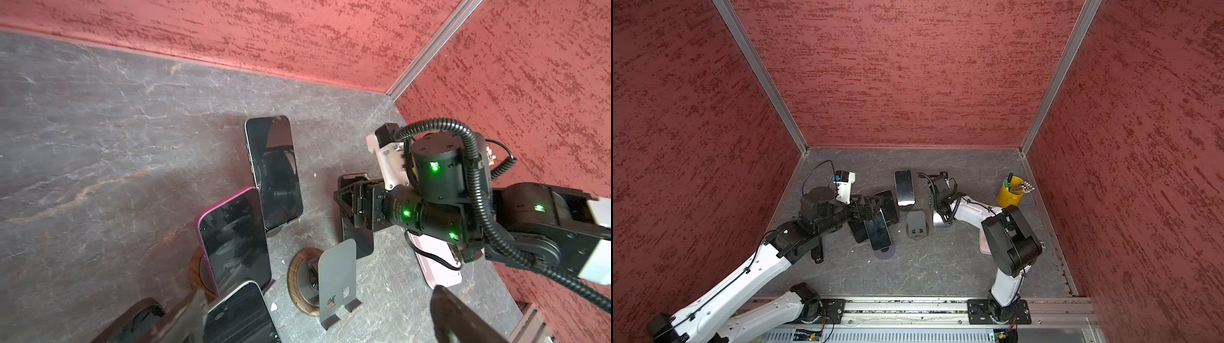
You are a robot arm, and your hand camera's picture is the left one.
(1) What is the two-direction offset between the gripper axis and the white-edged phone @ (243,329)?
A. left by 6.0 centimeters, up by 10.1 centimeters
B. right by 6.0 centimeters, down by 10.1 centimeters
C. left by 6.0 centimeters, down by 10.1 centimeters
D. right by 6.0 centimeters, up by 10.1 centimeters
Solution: C
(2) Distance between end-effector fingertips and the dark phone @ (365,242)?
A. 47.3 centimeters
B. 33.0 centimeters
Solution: B
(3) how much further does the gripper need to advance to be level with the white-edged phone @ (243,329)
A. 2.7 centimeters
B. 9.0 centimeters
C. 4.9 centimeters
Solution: C
